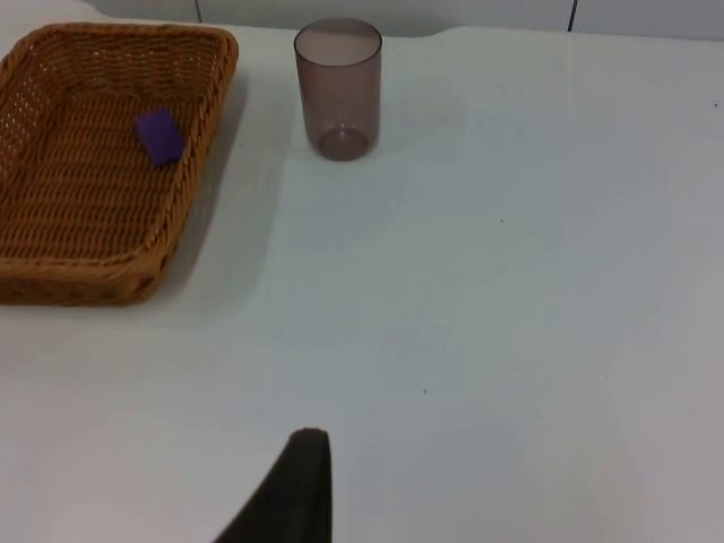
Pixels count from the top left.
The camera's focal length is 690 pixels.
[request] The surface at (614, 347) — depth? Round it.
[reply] The camera is 0.46 m from the surface at (614, 347).
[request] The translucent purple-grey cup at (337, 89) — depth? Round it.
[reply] The camera is 0.53 m from the translucent purple-grey cup at (337, 89).
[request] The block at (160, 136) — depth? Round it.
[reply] The camera is 0.57 m from the block at (160, 136).
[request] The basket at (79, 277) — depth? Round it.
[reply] The camera is 0.46 m from the basket at (79, 277).
